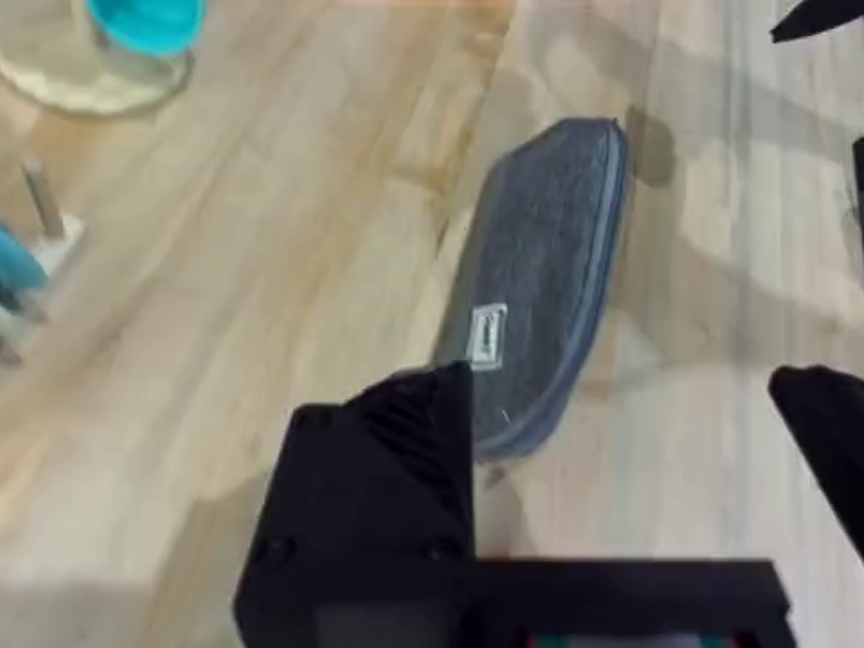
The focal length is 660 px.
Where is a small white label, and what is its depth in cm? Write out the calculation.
Position in the image: (486, 335)
Edges: (483, 369), (490, 304)
Span in pixels = √((490 − 483)² + (369 − 304)²) = 65 px
Actual span ≈ 3.5 cm
Distance from the camera = focal length × actual span ÷ span in pixels = 660 × 3.5 ÷ 65 = 35.5 cm
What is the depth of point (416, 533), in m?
0.107
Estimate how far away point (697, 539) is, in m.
0.404
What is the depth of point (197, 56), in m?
0.411
